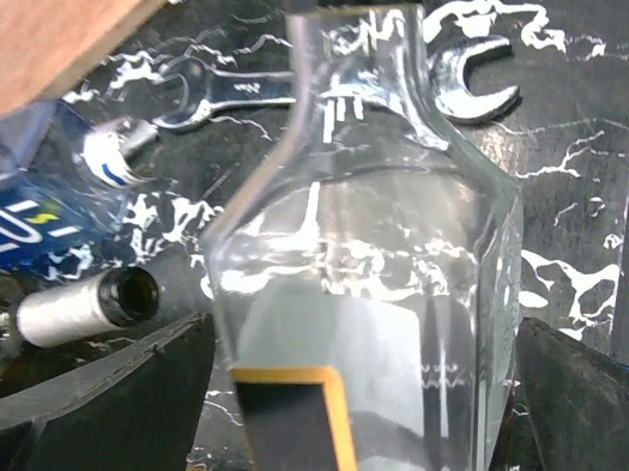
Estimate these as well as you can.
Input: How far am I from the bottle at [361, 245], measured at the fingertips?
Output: ~54 mm
